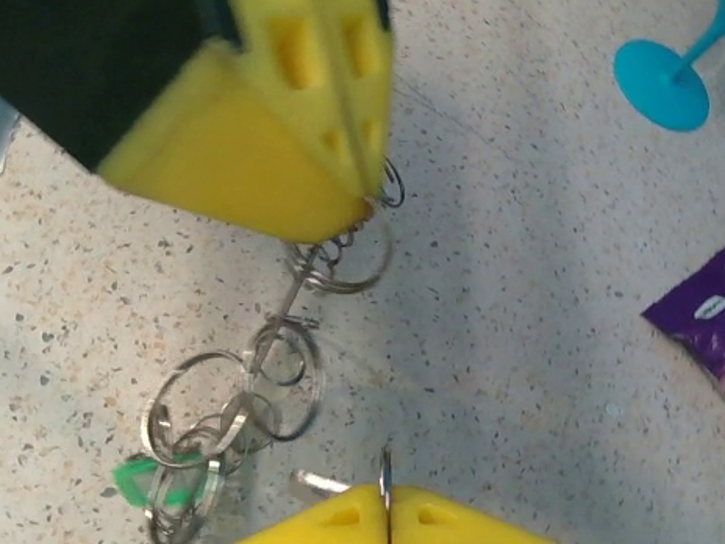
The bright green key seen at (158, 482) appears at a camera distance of 221 millimeters.
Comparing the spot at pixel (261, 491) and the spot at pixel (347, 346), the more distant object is the spot at pixel (347, 346).
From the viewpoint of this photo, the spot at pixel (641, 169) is 365 millimeters away.
